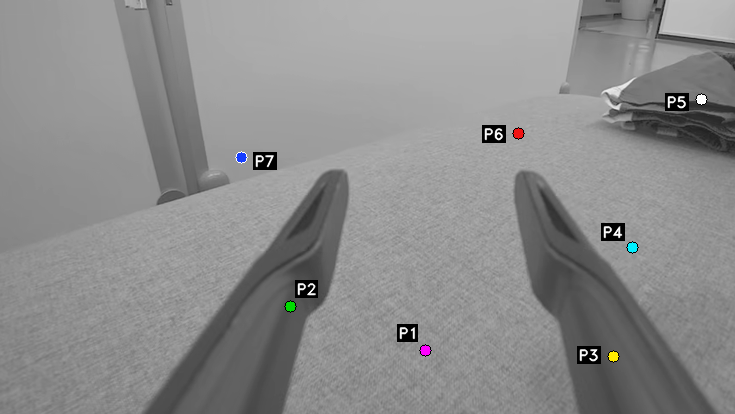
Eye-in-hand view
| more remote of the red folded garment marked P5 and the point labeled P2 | the red folded garment marked P5 |
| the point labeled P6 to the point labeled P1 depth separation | 22.1 centimetres |
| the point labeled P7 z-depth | 65.8 centimetres |
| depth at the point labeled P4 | 22.1 centimetres |
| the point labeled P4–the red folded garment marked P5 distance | 23.1 centimetres |
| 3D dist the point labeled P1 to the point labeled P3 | 11.3 centimetres |
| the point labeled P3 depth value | 6.2 centimetres |
